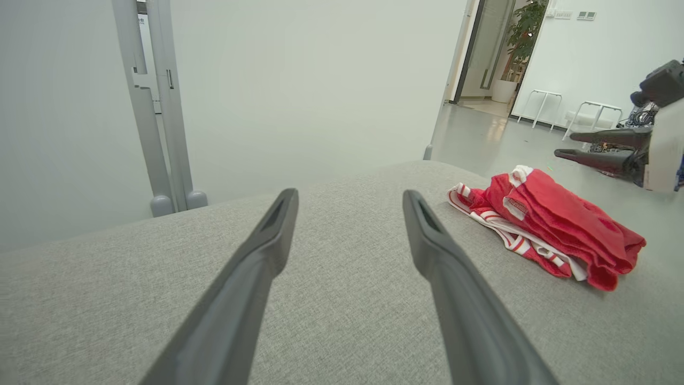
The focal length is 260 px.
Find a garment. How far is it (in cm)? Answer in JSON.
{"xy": [556, 224], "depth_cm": 29.0}
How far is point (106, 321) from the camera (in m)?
0.178
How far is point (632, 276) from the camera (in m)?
0.302
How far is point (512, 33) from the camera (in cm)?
394.5
